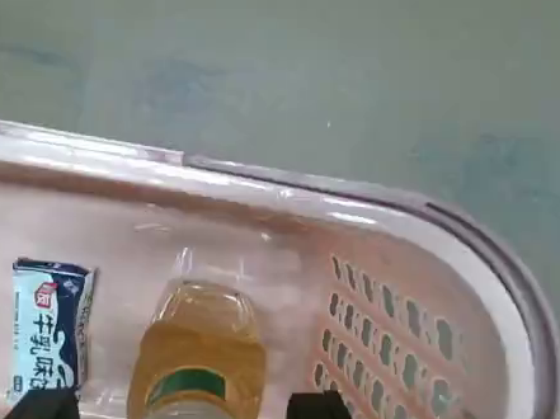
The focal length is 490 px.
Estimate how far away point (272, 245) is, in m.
0.303
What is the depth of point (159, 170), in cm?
13.5
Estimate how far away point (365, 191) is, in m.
0.137
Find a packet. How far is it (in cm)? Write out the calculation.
Location: (48, 342)
Endpoints: (14, 330), (86, 333)
Size in the image = √((86 − 14)² + (333 − 330)²) = 72 px
True size ≈ 4.2 cm
Distance = focal length × true size / size in the image = 490 × 4.2 / 72 = 28.6 cm
